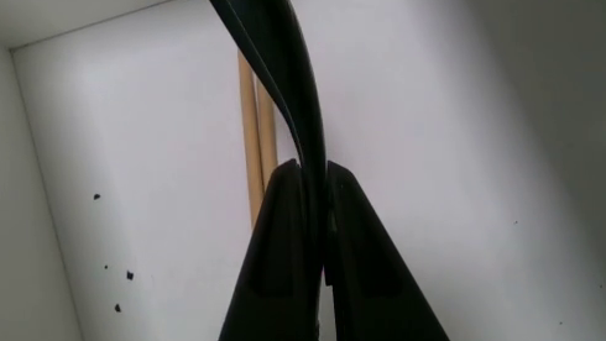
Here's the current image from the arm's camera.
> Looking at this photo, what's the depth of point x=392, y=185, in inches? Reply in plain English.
About 7.7 inches.
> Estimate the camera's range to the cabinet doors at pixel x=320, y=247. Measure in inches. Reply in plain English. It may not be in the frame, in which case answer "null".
null
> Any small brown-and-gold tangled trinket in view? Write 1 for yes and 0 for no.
0
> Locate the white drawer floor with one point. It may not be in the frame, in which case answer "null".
x=137, y=185
